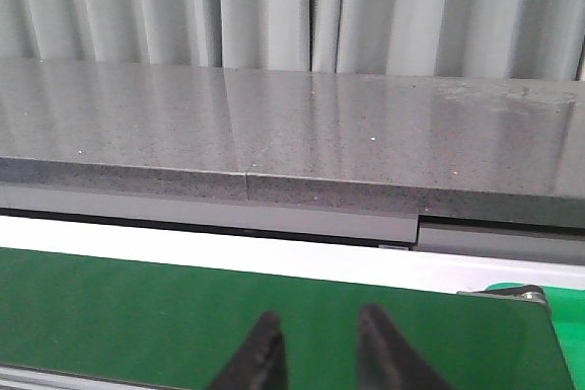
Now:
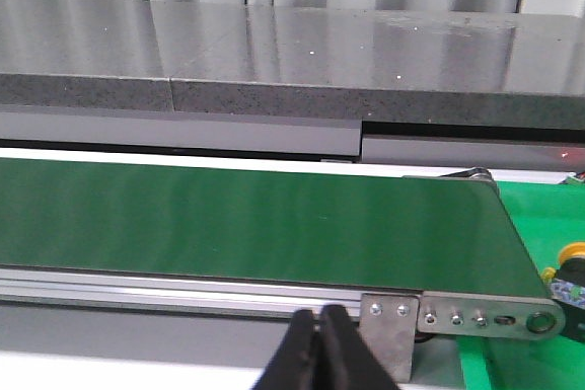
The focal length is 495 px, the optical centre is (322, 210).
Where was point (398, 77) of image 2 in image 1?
[455, 173]
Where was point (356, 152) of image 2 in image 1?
[413, 239]
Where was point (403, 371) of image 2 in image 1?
out of view
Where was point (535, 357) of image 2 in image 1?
out of view
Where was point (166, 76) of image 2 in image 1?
[243, 170]
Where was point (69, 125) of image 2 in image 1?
[155, 207]
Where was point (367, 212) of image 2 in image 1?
[422, 334]
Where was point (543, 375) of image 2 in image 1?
out of view
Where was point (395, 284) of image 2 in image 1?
out of view
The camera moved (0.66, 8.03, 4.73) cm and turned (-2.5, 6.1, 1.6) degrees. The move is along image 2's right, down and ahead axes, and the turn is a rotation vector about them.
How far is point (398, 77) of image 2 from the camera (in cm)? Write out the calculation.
In image 1: (455, 173)
Lens distortion: small
With the camera's turn undone = (455, 173) rotated by (2.5, -6.1, -1.6) degrees = (399, 149)
Disparity in y = 149 - 77 = 72 px
Pixels from centre = 149 - 210 = -61 px
Depth = (focal length × move down - pixels from centre × move ahead) / disparity = (495 × 8.03 - (-61) × 4.73) / 72 = (3974.85 - (-288.53)) / 72 = 4263.38 / 72 = 59.2 cm
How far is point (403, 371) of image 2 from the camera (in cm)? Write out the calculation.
In image 1: out of view, so can't triangulate
Depth by eye ≈ 31.3 cm
